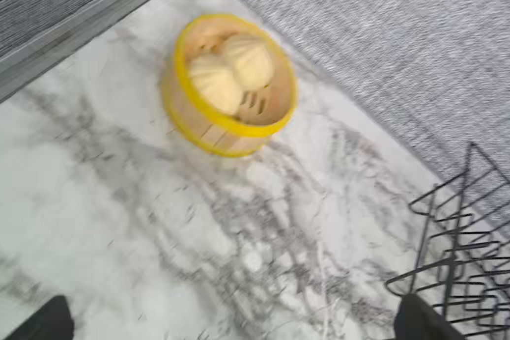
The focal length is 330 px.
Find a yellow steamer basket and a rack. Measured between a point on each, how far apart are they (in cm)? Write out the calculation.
Yellow steamer basket: at (224, 135), depth: about 36.7 cm
Rack: at (499, 272), depth: about 53.6 cm
Offset across the image: about 49.2 cm
Depth offset = 53.6 - 36.7 = 16.9 cm
Distance = sqrt(offset across the image^2 + depth offset^2) = sqrt(49.2^2 + 16.9^2) = 52.0 cm
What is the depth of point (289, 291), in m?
0.36
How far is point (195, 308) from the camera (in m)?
0.31
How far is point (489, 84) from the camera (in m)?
0.52
